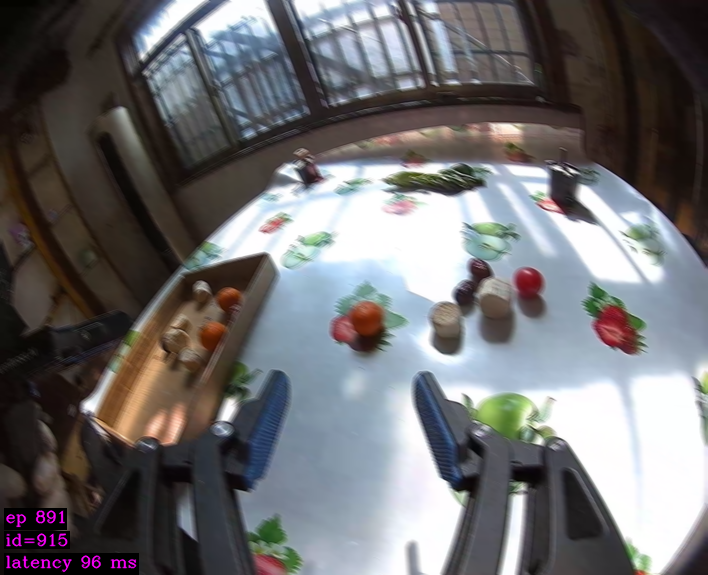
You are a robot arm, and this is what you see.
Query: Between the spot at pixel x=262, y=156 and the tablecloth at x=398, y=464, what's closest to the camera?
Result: Looks like the tablecloth at x=398, y=464.
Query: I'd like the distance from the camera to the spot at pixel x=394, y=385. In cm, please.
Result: I'd estimate 21.2 cm.
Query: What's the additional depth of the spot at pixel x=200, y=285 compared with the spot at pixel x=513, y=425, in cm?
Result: About 23.0 cm further away.
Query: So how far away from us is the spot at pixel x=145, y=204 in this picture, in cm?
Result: 140.6 cm.
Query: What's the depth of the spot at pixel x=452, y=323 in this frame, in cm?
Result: That's 21.5 cm.
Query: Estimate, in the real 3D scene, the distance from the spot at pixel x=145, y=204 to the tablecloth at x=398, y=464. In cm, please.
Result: Around 208.4 cm, point to point.
